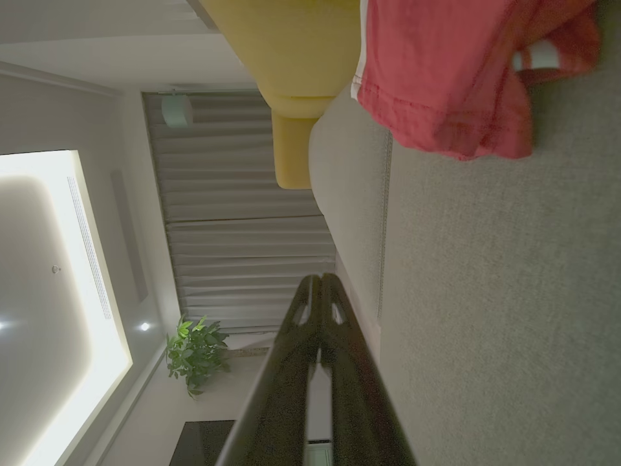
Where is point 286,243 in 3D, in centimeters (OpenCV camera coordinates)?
(-30.3, 13.0, 398.9)

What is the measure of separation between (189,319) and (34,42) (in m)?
3.290

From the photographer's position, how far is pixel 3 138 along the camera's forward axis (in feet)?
6.952

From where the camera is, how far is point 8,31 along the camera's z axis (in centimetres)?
161.2

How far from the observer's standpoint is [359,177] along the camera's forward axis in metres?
0.680

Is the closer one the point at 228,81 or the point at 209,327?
the point at 228,81

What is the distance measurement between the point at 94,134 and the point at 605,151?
12.241 ft

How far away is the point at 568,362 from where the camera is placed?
129 mm

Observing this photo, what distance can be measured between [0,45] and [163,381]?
3.208 m

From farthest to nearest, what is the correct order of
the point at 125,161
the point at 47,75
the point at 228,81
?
the point at 125,161 > the point at 228,81 > the point at 47,75

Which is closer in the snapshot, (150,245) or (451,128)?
(451,128)

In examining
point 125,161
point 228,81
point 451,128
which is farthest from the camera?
point 125,161

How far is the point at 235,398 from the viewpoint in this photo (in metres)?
3.157

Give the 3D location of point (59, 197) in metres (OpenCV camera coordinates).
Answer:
(-1.942, -0.273, 2.499)

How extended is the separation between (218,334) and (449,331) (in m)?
3.698

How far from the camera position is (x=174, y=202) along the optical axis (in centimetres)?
379.7

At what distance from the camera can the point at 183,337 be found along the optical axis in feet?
11.704

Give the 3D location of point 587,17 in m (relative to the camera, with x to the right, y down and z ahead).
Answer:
(0.102, -0.080, 0.117)

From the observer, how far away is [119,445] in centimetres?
272.1

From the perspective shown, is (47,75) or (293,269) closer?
(47,75)

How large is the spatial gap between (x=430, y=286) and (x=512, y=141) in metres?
0.140

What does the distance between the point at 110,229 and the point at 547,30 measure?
3.754m

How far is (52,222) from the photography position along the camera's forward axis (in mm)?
2404
